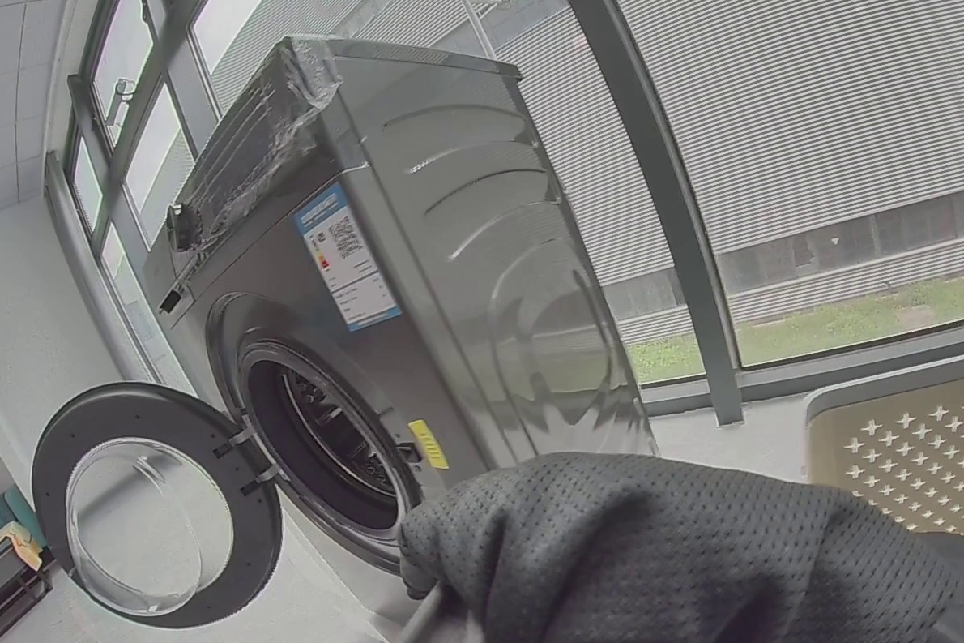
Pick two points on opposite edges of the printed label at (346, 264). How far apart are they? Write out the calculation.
Actual span ≈ 11.0 cm
Edge pixels: (314, 197), (374, 323)
Span in pixels = √((374 - 314)² + (323 - 197)²) = 140 px
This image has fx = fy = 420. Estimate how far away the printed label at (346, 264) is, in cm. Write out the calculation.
Depth = focal length × actual span / span in pixels = 420 × 11.0 / 140 = 33.0 cm
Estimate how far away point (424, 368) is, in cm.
32.6
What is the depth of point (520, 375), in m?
0.403
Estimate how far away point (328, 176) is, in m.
0.287
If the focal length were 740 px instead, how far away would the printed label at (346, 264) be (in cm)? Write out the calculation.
Depth = focal length × actual span / span in pixels = 740 × 11.0 / 140 = 58.1 cm
